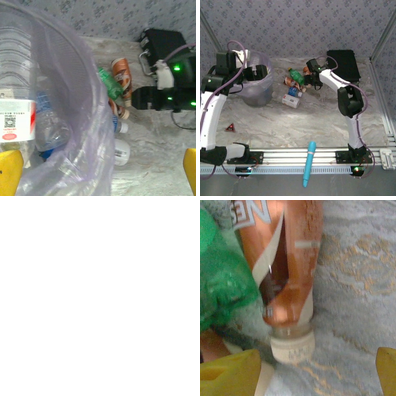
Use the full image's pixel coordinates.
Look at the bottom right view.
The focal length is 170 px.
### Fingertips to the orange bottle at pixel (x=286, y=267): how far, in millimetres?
53

